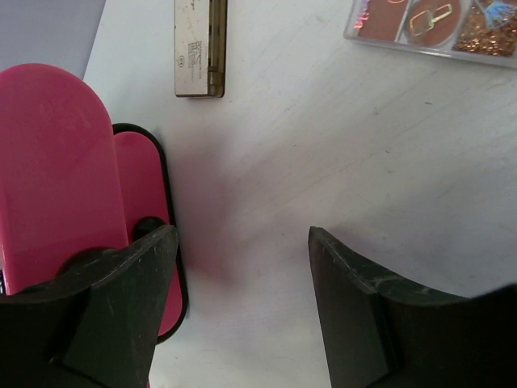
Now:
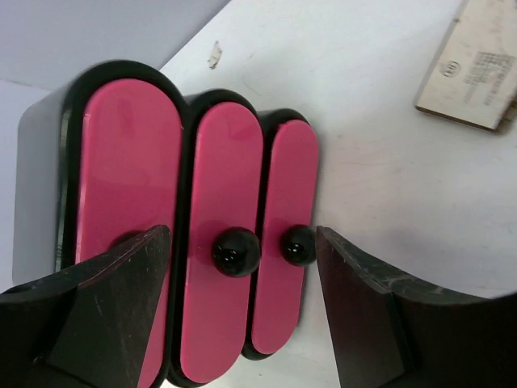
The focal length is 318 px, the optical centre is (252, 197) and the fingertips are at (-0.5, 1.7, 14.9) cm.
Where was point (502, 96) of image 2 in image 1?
[204, 69]
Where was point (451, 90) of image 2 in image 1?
[185, 75]
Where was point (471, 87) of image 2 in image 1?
[192, 70]
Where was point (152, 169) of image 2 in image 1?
out of view
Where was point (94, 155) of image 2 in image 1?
out of view
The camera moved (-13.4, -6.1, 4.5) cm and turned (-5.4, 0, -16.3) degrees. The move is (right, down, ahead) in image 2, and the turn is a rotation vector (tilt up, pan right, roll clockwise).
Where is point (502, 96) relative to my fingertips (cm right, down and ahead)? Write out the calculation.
Match in image 1: (204, 69)
Lens distortion: small
With the camera's turn undone = (204, 69) rotated by (5.4, 0, 16.3) degrees = (246, 24)
Shift in x = 246 - 502 = -256 px
Pixels from centre = 246 - 252 = -6 px
Depth = (focal length * move right - pixels from centre * move ahead) / shift = (318 * (-13.4) - (-6) * 4.5) / (-256) = (-4261.2 - (-27)) / (-256) = -4234.2 / (-256) = 16.5 cm
Right of the camera ≈ 13.2 cm
Down from the camera ≈ -5.3 cm
From the fingertips = (right, down, depth) - fingertips = (13.2, -5.3, 16.5) - (-0.5, 1.7, 14.9) = (13.7, -7.0, 1.6) cm
If I closed now, would that point be between the fingertips? no
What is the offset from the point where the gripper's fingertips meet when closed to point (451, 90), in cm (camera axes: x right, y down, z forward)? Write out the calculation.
Match in image 1: (185, 75)
Lens distortion: small
With the camera's turn undone = (185, 75) rotated by (5.4, 0, 16.3) degrees = (225, 25)
Shift in x = 225 - 451 = -226 px
Pixels from centre = 225 - 252 = -27 px
Depth = (focal length * move right - pixels from centre * move ahead) / shift = (318 * (-13.4) - (-27) * 4.5) / (-226) = (-4261.2 - (-121.5)) / (-226) = -4139.7 / (-226) = 18.3 cm
Right of the camera ≈ 11.6 cm
Down from the camera ≈ -6.2 cm
From the fingertips = (right, down, depth) - fingertips = (11.6, -6.2, 18.3) - (-0.5, 1.7, 14.9) = (12.1, -7.9, 3.4) cm
If I closed now, would that point be between the fingertips? no
